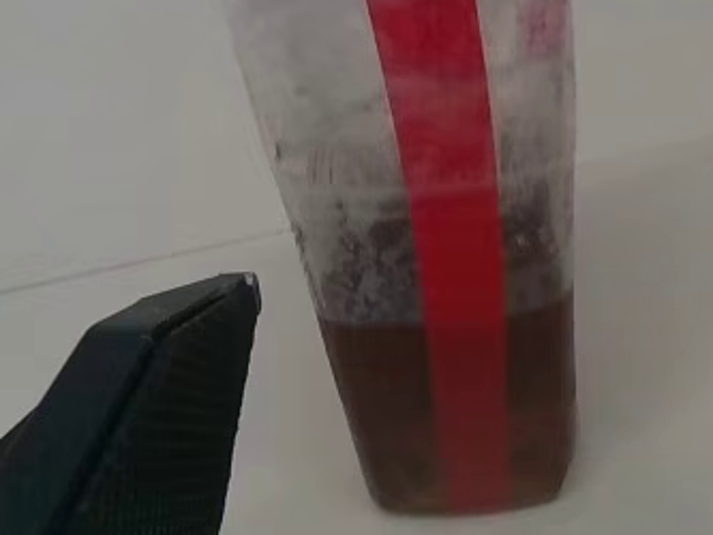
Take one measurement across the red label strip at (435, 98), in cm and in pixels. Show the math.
Physical size ≈ 1.3 cm
Edge pixels: (389, 107), (486, 89)
Size in pixels = √((486 - 389)² + (107 - 89)²) = 99 px
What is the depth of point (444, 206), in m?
0.124
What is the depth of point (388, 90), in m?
0.113
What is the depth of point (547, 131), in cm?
12.2
